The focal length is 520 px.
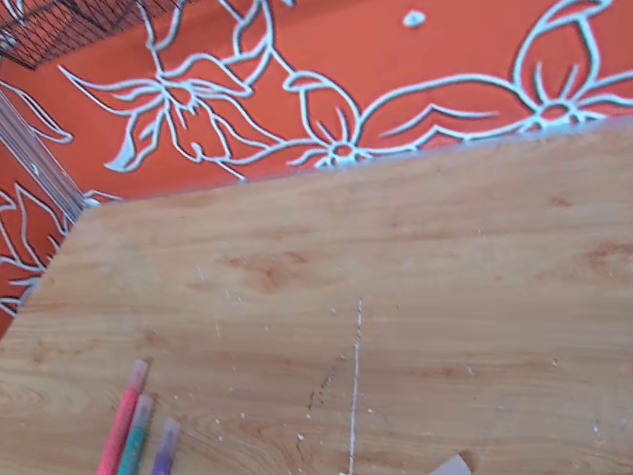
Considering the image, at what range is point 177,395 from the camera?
0.511 meters

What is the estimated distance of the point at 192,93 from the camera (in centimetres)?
68.2

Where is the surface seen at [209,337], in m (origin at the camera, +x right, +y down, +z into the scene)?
(-0.121, 0.104, 0.552)

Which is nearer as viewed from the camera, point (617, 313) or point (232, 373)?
point (617, 313)

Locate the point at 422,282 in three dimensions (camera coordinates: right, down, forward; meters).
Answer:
(0.095, 0.041, 0.506)

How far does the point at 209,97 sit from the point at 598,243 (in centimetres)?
46.4

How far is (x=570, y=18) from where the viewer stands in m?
0.534

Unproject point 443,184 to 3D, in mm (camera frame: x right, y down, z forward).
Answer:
(129, -51, 584)

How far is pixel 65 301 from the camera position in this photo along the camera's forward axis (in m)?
0.696

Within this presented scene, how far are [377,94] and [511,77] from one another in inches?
5.39

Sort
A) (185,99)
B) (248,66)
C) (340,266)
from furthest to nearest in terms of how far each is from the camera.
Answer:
(185,99) → (248,66) → (340,266)

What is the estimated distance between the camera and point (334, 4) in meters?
0.566

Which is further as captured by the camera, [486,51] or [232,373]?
[486,51]

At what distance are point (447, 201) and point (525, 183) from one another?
7.1cm

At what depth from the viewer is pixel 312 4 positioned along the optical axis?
1.872 feet

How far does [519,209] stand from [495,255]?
5.6 centimetres

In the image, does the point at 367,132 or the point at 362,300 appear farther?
the point at 367,132

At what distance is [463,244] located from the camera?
1.709 ft

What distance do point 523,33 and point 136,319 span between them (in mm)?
508

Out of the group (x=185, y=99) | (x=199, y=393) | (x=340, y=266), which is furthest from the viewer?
(x=185, y=99)

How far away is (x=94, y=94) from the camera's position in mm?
719

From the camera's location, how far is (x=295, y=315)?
0.532m

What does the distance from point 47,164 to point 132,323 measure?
382mm
